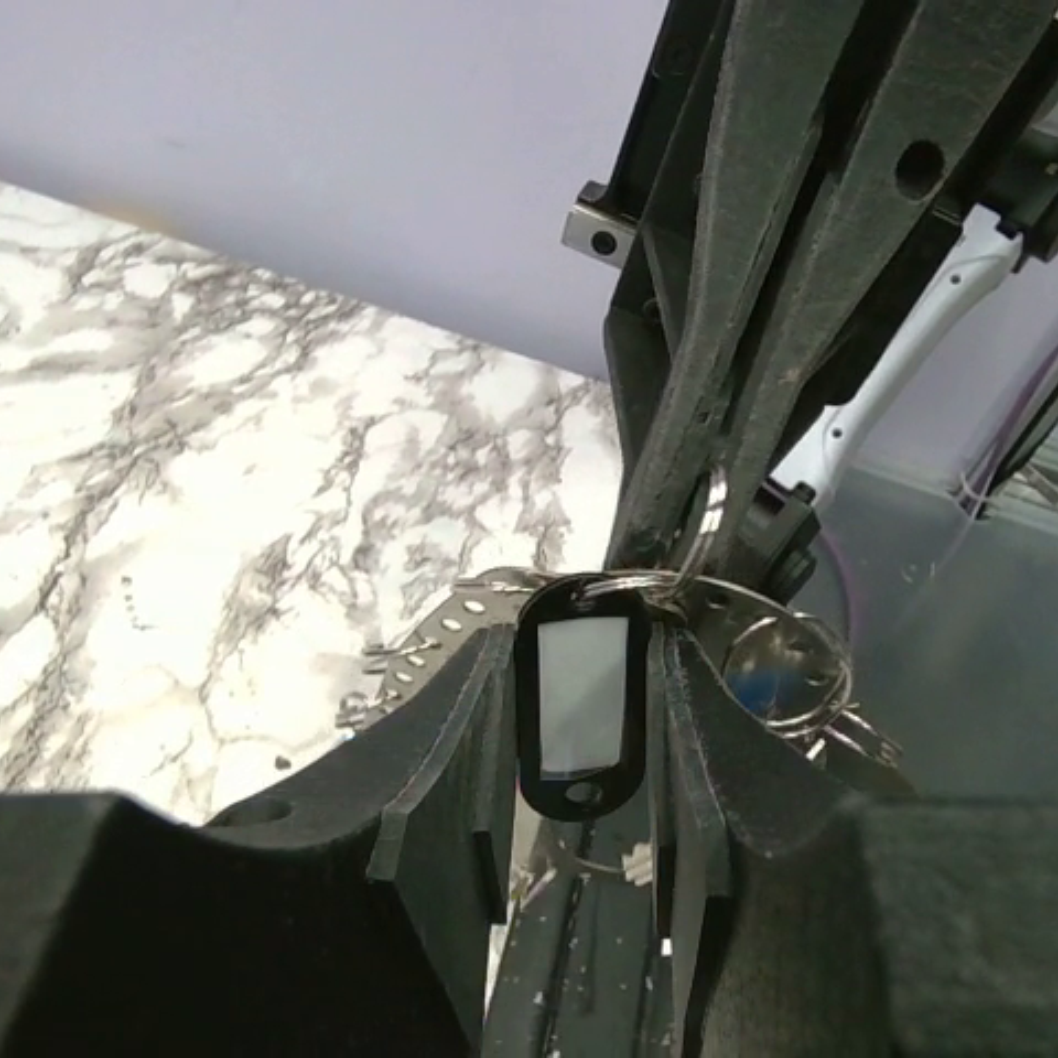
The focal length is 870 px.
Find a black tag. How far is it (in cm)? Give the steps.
Pixel: (580, 649)
Endpoints: (583, 574), (583, 818)
Size in pixels = 818 − 574 = 244 px
True size ≈ 4.0 cm
Distance = focal length × true size ÷ size in pixels = 870 × 4.0 ÷ 244 = 14.3 cm
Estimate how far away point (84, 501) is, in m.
0.54
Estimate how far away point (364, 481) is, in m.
0.62
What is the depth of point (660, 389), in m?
0.18
